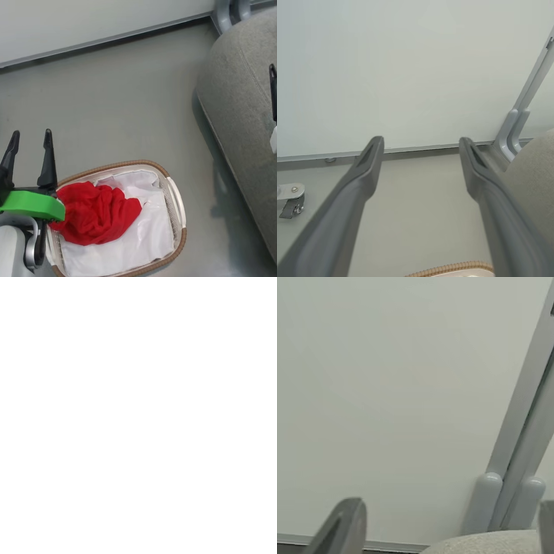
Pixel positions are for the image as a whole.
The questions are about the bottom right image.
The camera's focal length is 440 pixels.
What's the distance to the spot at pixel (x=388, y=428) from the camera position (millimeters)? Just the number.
586

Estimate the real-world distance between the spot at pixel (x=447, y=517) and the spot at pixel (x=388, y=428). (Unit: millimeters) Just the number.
184

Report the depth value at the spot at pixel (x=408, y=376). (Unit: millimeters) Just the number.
556

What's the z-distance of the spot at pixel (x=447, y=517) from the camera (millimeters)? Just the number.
667

